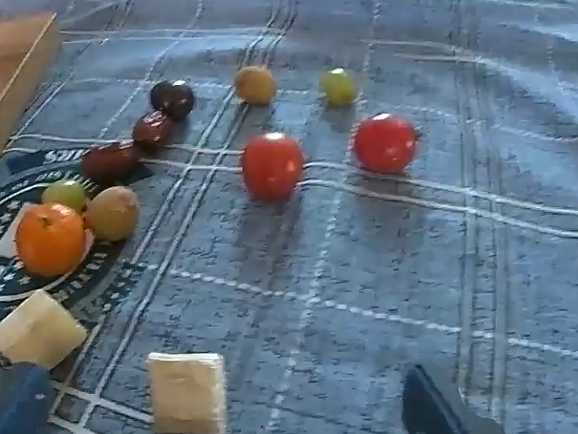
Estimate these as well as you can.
**Quick check: width of the red tomato @ x=270, y=158?
a. 2.9 cm
b. 5.3 cm**
a.

**Give the depth of the brown fruit @ x=113, y=212 relative to the camera.
a. 40.9 cm
b. 22.4 cm**
b.

**camera to the red tomato @ x=270, y=158 distance pls
a. 41.3 cm
b. 12.4 cm
c. 22.6 cm**
c.

